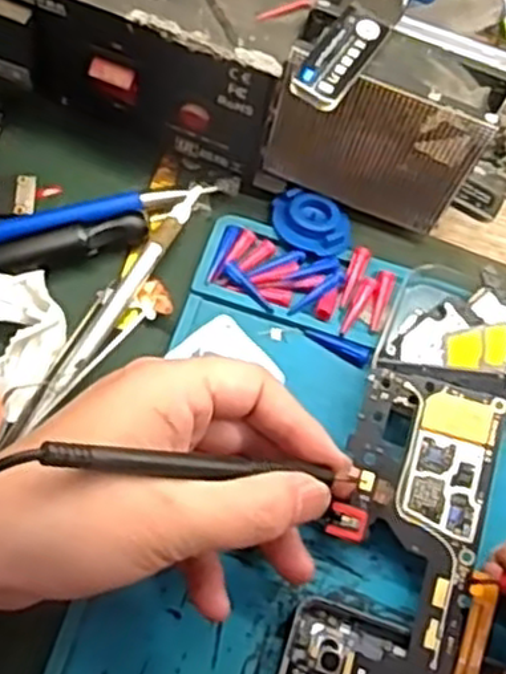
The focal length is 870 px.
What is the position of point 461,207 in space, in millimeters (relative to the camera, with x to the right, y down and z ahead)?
(94, -60, 402)

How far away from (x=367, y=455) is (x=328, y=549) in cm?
3.9

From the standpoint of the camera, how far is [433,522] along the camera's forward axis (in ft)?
1.076

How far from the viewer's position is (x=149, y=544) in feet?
0.874

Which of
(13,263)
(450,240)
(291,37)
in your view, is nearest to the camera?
(291,37)

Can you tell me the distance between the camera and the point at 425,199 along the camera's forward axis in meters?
0.364

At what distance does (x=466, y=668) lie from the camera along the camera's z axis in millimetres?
318

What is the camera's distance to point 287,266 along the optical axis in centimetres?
37.4

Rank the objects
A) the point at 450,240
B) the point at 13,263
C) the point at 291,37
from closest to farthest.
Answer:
the point at 291,37, the point at 13,263, the point at 450,240

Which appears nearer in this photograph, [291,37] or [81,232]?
[291,37]

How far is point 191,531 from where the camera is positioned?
0.271 m

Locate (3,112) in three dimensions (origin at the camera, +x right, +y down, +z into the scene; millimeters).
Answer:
(-117, -105, 395)

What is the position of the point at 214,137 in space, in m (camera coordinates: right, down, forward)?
(-0.017, -0.086, 0.368)

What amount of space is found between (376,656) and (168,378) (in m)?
0.129

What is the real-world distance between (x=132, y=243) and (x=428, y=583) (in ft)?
0.594

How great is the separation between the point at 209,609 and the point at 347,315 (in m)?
0.136

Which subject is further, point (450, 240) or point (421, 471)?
point (450, 240)

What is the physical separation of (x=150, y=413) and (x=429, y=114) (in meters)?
0.152

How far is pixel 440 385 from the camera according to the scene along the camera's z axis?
1.125ft

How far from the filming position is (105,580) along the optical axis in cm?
26.4

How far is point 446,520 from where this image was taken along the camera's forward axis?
1.077 feet

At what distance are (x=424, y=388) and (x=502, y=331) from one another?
0.139 feet
